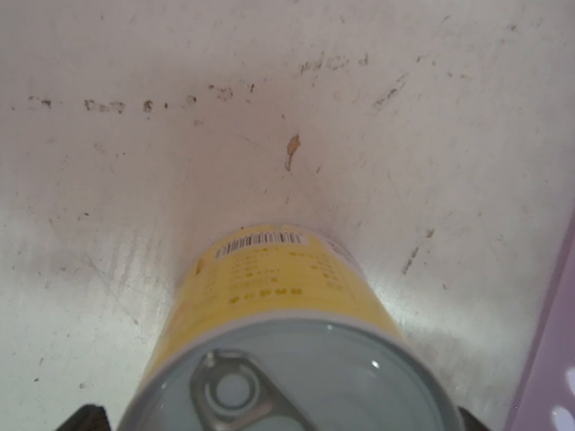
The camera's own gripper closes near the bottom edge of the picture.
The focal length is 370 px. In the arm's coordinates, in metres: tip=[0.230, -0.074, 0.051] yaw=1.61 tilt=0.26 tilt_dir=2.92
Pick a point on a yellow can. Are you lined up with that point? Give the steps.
Yellow can: at (283, 287)
Going straight down, the gripper lands at: (270, 427)
Offset right in the image ~ 0.003 m
Offset up in the image ~ 0.038 m
Image right, in the arm's axes = (cos(yaw), sin(yaw)) = (cos(1.61), sin(1.61)) = (-0.039, 0.999)
Image up, in the arm's axes = (-sin(yaw), cos(yaw)) = (-0.999, -0.039)
Move = offset right * image right + offset up * image up = 0.003 * (-0.039, 0.999) + 0.038 * (-0.999, -0.039) = (-0.038, 0.002) m
New position = tip + move = (0.230, -0.074) + (-0.038, 0.002) = (0.192, -0.072) m
Length of the move = sqrt((-0.038)**2 + 0.002**2) = 0.038 m
Lined up (within 0.02 m)? 0.038 >= 0.02, so no
